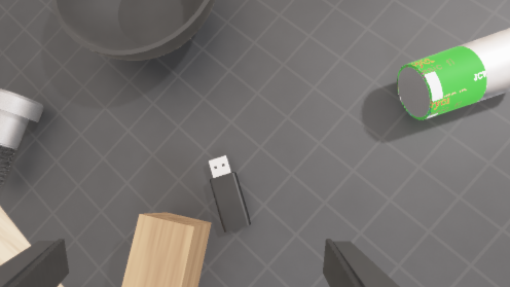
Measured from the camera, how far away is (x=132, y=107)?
209mm

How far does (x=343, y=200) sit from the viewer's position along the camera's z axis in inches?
7.27

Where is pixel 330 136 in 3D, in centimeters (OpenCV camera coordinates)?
(4.8, -0.4, 19.3)

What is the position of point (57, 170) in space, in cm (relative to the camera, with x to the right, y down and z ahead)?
(-14.5, 2.0, 20.4)

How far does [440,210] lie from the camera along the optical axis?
0.588 feet

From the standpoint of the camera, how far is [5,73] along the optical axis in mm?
225

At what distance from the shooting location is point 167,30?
0.706 feet

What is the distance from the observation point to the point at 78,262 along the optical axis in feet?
0.62

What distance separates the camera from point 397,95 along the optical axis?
0.20 metres

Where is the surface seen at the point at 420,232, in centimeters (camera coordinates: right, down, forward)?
(9.5, 5.2, 17.8)

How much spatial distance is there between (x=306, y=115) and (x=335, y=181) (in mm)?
46

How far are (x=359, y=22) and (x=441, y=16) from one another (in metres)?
0.05

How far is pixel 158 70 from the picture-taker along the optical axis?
0.21 m

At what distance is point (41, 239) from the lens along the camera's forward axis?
19.4 centimetres
